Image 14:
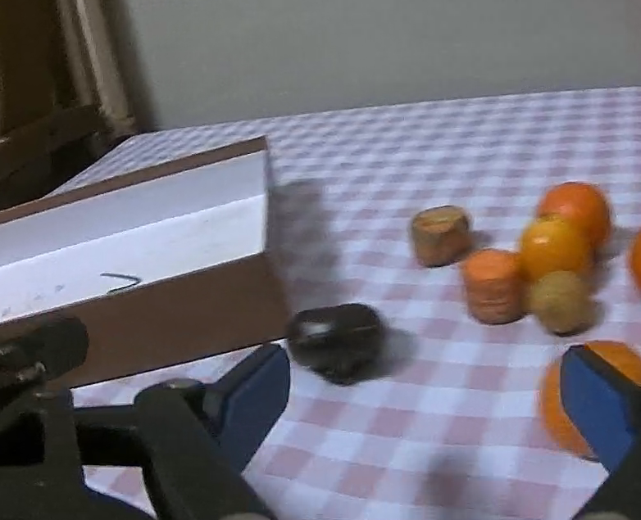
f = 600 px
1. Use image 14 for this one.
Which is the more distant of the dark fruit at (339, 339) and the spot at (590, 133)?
the spot at (590, 133)
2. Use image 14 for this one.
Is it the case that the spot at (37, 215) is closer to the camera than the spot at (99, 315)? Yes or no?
no
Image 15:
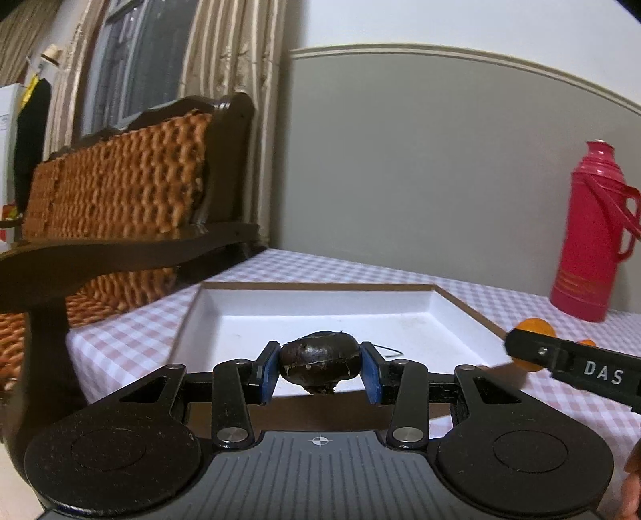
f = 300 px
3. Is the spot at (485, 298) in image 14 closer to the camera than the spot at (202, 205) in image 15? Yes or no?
yes
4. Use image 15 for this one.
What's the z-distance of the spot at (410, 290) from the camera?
41.1cm
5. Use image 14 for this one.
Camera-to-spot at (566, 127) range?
45.2cm
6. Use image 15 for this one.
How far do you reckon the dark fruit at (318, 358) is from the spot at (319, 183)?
64.1cm
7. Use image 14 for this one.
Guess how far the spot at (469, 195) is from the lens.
38.5cm
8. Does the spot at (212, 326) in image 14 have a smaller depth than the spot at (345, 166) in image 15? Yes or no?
yes
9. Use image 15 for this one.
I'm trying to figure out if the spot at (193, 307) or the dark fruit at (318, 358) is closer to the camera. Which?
the dark fruit at (318, 358)
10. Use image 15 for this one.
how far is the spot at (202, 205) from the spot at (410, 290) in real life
46.9cm
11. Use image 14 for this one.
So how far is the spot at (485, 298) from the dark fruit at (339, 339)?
6.6cm
